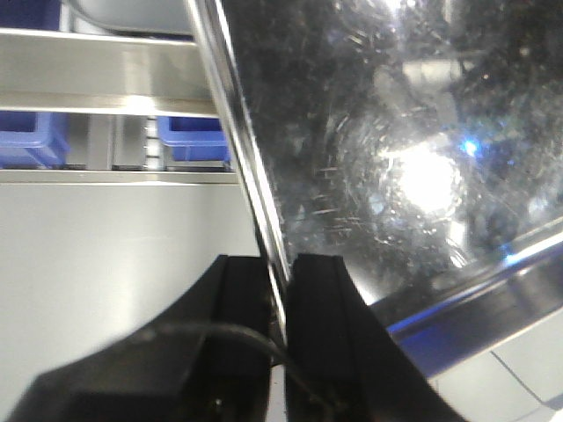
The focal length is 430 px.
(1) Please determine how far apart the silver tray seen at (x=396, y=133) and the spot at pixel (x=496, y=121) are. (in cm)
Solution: 4.4 centimeters
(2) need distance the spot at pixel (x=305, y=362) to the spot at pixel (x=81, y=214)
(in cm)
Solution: 102.9 centimeters
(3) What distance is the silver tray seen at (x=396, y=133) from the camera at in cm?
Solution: 15.9 centimeters
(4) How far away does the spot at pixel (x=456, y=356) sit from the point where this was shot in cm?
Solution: 15.9 centimeters
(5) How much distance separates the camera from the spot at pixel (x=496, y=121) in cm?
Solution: 17.1 centimeters
